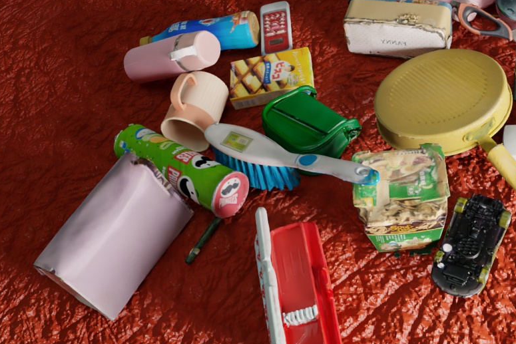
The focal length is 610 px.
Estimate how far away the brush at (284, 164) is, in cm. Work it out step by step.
Opposite edges: (204, 131), (374, 184)
Real size parallel to the image plane ≈ 24.5 cm
Size in pixels = √((374 − 204)² + (184 − 131)²) = 178 px
Distance from the camera = focal length × real size / size in pixels = 610 × 24.5 / 178 = 84.0 cm
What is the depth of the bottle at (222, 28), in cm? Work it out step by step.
Opposite edges: (140, 38), (259, 30)
Real size parallel to the image plane ≈ 21.6 cm
Size in pixels = √((259 − 140)² + (38 − 30)²) = 119 px
Distance from the camera = focal length × real size / size in pixels = 610 × 21.6 / 119 = 110.7 cm
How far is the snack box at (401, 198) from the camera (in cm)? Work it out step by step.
Opposite edges: (400, 149), (400, 250)
Real size parallel to the image plane ≈ 13.3 cm
Size in pixels = 250 − 149 = 101 px
Distance from the camera = focal length × real size / size in pixels = 610 × 13.3 / 101 = 80.3 cm
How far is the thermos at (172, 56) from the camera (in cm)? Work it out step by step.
Opposite edges: (124, 68), (220, 45)
Real size parallel to the image plane ≈ 16.7 cm
Size in pixels = √((220 − 124)² + (68 − 45)²) = 99 px
Distance from the camera = focal length × real size / size in pixels = 610 × 16.7 / 99 = 102.9 cm
